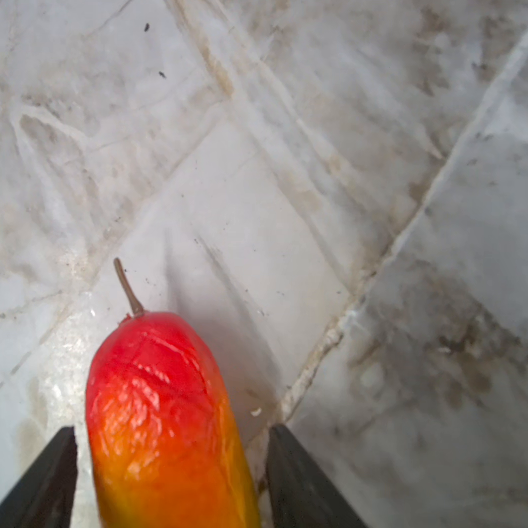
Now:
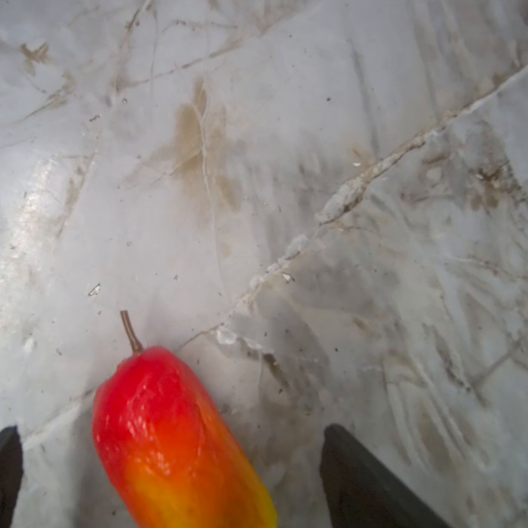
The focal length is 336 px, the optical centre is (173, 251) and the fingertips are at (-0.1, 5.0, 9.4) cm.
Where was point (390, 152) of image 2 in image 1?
[298, 372]
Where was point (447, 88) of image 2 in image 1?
[349, 240]
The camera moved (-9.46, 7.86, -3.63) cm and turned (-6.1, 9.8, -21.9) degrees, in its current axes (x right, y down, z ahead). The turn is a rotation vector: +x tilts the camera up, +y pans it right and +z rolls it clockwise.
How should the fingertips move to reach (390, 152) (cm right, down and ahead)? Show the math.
In image 1: (298, 372)
Lens distortion: small
Without the rotation = (298, 372) rotated by (6.1, -9.8, 21.9) degrees = (191, 355)
Disparity in y = 355 - 152 = 203 px
Pixels from centre = 355 - 251 = 104 px
Depth = (focal length · move down - pixels from centre · move ahead) / disparity = (336 · 7.86 - 104 · (-3.63)) / 203 = (2640.96 - (-377.52)) / 203 = 3018.48 / 203 = 14.9 cm
Right of the camera ≈ 9.6 cm
Down from the camera ≈ -4.1 cm
From the fingertips = (right, down, depth) - fingertips = (9.6, -4.1, 14.9) - (-0.1, 5.0, 9.4) = (9.7, -9.1, 5.5) cm
Is that point where the fingertips would close? no
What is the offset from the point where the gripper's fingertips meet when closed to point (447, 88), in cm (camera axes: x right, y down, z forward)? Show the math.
In image 1: (349, 240)
Lens distortion: small
Without the rotation = (349, 240) rotated by (6.1, -9.8, 21.9) degrees = (281, 258)
Disparity in y = 258 - 88 = 170 px
Pixels from centre = 258 - 251 = 7 px
Depth = (focal length · move down - pixels from centre · move ahead) / disparity = (336 · 7.86 - 7 · (-3.63)) / 170 = (2640.96 - (-25.41)) / 170 = 2666.37 / 170 = 15.7 cm
Right of the camera ≈ 12.9 cm
Down from the camera ≈ -7.2 cm
From the fingertips = (right, down, depth) - fingertips = (12.9, -7.2, 15.7) - (-0.1, 5.0, 9.4) = (13.0, -12.2, 6.3) cm
Is that point where the fingertips would close? no
